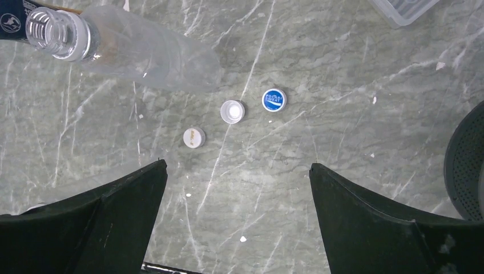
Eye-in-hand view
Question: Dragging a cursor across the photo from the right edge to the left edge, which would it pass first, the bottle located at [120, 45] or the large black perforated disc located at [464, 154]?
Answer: the large black perforated disc

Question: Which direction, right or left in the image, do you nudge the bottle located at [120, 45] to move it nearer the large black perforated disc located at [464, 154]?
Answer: right

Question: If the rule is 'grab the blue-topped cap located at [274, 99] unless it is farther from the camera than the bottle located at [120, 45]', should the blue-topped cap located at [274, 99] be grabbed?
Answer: no

